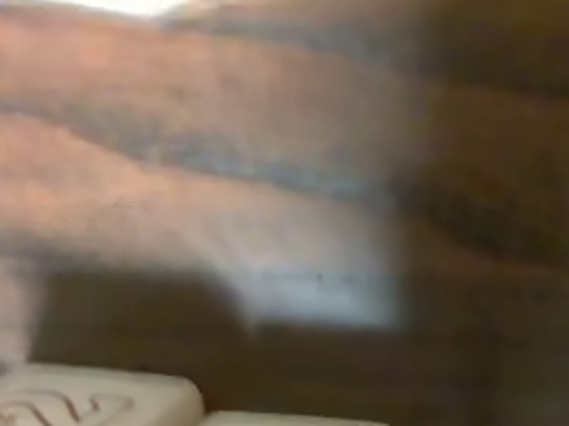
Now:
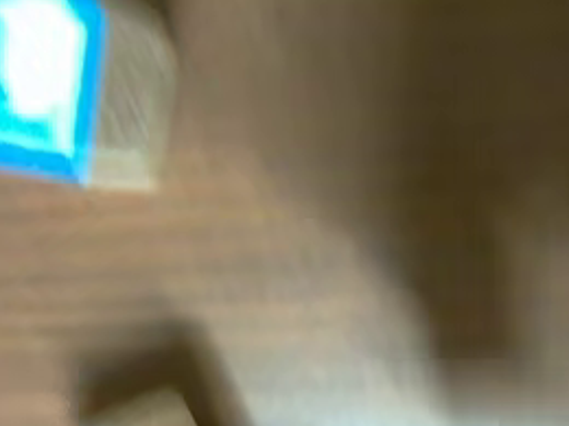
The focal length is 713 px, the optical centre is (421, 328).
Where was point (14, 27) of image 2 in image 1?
out of view
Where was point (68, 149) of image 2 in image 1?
out of view
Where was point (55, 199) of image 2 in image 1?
out of view
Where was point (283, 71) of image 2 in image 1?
out of view
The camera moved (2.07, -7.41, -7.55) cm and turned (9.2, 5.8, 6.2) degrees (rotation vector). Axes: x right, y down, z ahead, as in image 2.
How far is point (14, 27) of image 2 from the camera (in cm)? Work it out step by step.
In image 1: out of view, so can't triangulate
Depth by eye: about 11.7 cm
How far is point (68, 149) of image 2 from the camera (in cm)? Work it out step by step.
In image 1: out of view, so can't triangulate
Depth by eye: about 12.0 cm
